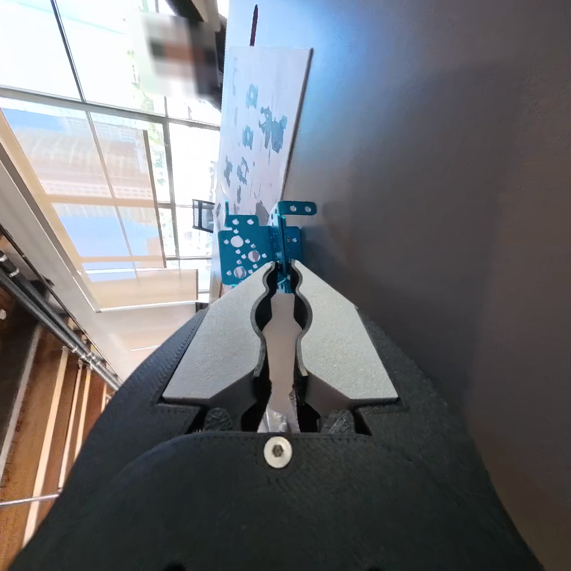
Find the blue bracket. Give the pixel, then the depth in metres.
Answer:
[259,244], 0.164 metres

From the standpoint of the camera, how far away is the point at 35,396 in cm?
369.8

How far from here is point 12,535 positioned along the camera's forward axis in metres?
2.890

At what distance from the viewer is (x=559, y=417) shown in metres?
0.061

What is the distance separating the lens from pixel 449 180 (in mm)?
82

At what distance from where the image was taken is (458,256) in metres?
0.081

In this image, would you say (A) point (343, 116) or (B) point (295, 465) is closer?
(B) point (295, 465)

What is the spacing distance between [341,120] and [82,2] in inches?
138.97

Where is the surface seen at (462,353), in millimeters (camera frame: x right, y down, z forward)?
(60, 23, 82)

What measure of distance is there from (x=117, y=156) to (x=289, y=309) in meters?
3.905

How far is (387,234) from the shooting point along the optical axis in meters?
0.108

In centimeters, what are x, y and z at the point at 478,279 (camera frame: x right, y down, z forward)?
(6.1, -0.2, 7.6)

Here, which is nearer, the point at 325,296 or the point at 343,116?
the point at 325,296

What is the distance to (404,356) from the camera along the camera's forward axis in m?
0.076

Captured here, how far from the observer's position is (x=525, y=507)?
6.8cm

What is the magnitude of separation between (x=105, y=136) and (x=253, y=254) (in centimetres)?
383.4

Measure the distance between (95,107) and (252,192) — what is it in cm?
355.9

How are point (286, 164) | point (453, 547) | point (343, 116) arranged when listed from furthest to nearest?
point (286, 164), point (343, 116), point (453, 547)
